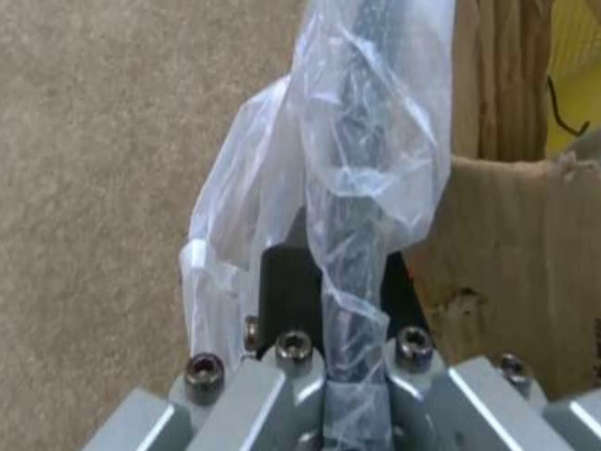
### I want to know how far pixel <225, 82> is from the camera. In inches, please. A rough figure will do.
I'd say 17 in.

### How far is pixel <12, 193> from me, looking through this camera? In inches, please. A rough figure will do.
About 14 in.

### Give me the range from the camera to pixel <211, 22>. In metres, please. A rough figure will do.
Approximately 0.45 m.

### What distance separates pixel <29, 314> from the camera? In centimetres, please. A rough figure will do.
Pixel <29, 314> sits about 33 cm away.

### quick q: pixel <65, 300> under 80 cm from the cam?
yes

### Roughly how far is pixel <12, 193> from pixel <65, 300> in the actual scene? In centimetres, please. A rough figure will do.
Roughly 8 cm in a straight line.

